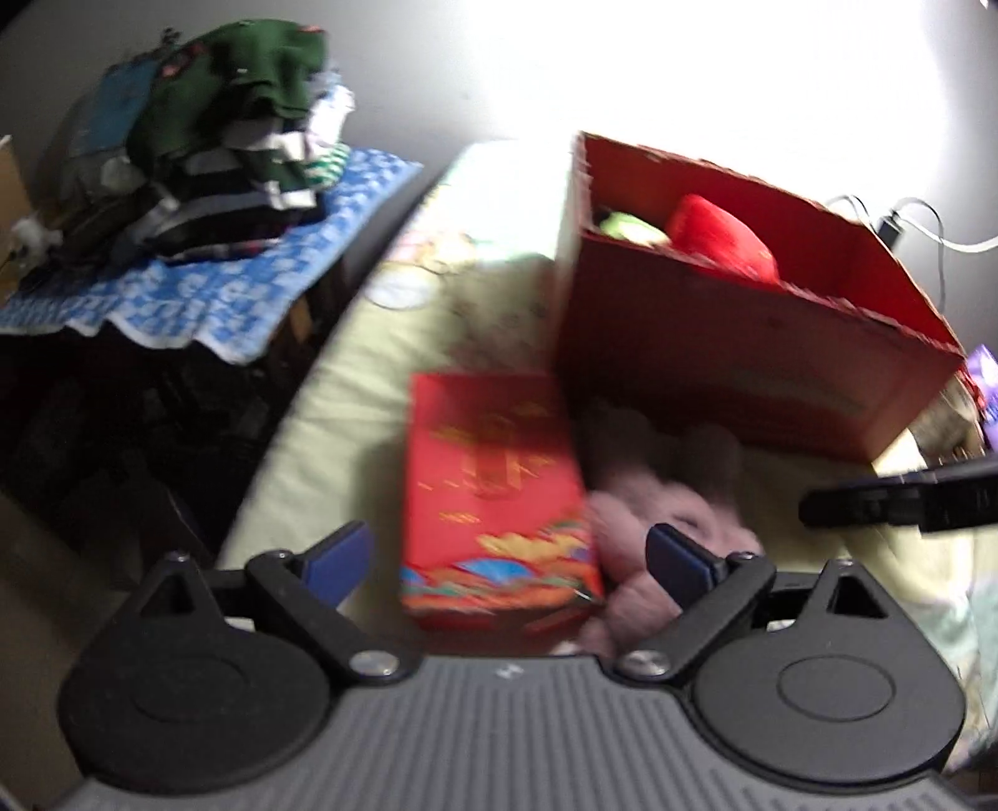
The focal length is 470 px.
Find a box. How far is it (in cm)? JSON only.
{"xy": [497, 553], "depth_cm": 19.6}
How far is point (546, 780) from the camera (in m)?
0.040
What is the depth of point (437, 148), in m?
0.661
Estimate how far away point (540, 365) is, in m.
0.327
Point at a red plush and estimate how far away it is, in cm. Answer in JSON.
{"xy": [702, 229], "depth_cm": 29.5}
